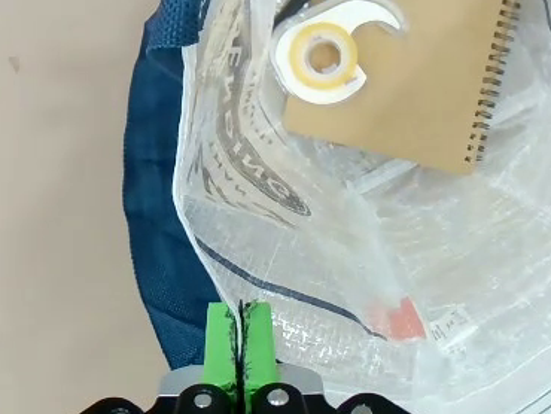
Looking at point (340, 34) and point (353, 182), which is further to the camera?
point (353, 182)

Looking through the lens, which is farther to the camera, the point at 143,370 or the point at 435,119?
the point at 143,370

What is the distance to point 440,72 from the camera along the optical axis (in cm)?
35.6

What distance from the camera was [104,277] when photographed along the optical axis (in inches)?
16.24

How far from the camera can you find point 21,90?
0.367m

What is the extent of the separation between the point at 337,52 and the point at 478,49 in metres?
0.099

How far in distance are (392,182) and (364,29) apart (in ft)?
0.389

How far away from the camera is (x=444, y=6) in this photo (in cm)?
34.0

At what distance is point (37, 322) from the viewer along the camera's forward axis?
0.416 m

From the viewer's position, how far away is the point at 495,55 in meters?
0.344

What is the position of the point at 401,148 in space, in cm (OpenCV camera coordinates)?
(9.0, -4.2, 37.6)

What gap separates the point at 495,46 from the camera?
1.122 ft

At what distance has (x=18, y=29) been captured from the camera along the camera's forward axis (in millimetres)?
355

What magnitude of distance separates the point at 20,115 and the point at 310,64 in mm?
219

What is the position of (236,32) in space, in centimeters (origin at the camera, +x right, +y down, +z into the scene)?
(-2.7, -12.1, 36.1)

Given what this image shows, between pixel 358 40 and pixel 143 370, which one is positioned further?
pixel 143 370

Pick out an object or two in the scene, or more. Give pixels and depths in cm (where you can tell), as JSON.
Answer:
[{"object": "tape roll", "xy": [323, 57], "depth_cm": 36.5}, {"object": "brown spiral notebook", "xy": [414, 34], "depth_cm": 35.1}, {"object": "navy strap", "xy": [166, 145]}]

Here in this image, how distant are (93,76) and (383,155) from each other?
0.736 ft
